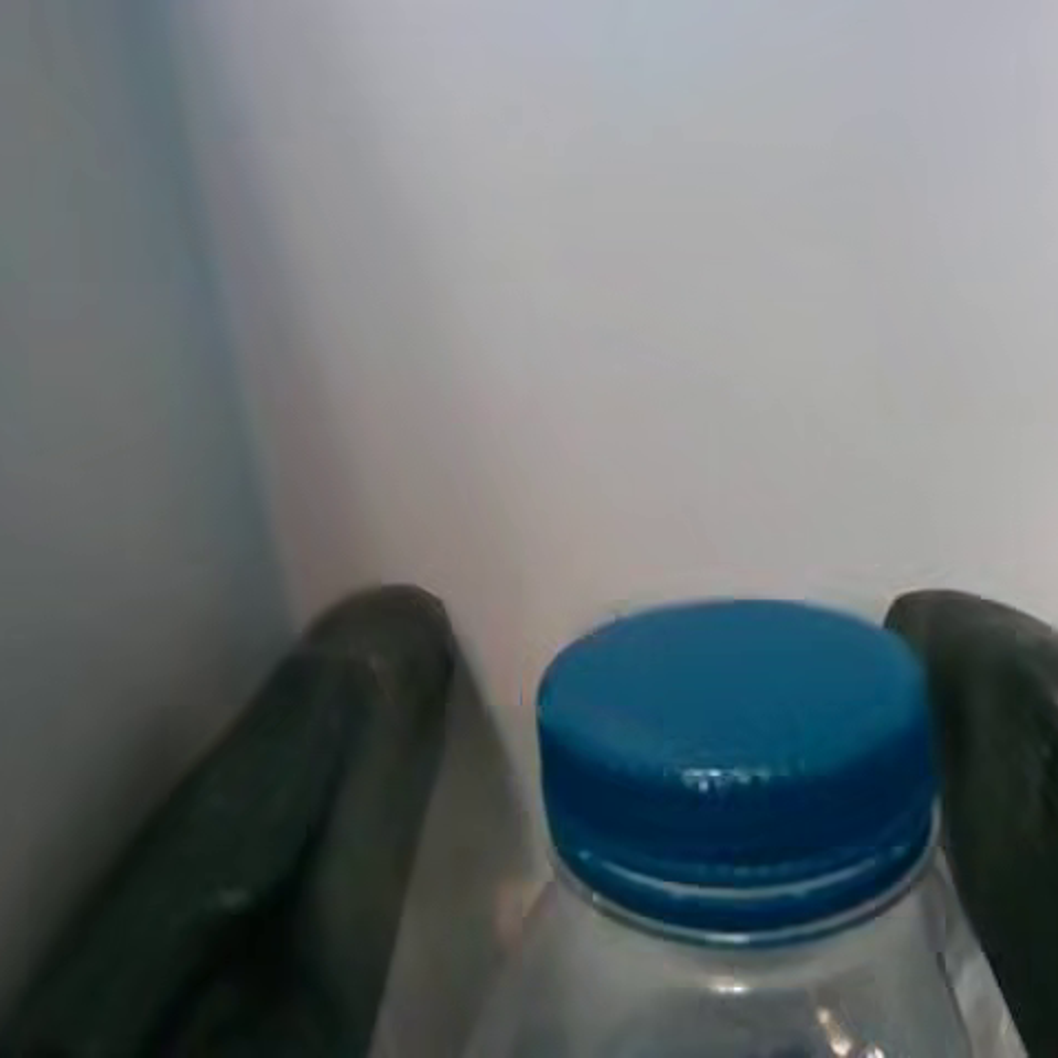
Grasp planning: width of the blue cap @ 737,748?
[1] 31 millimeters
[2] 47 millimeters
1
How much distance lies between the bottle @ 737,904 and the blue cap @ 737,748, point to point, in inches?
0.4 inches
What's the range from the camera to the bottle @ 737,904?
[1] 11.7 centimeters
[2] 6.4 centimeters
2
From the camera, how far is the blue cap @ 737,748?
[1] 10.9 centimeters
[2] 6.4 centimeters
2
